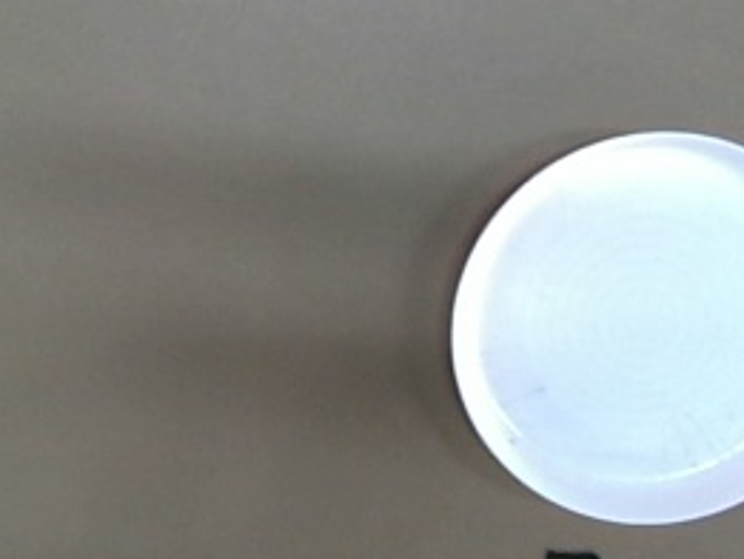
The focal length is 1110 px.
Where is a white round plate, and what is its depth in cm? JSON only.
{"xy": [657, 298], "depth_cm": 50.9}
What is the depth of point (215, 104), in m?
0.504
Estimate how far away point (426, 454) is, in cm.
52.7
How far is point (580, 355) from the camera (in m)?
0.513
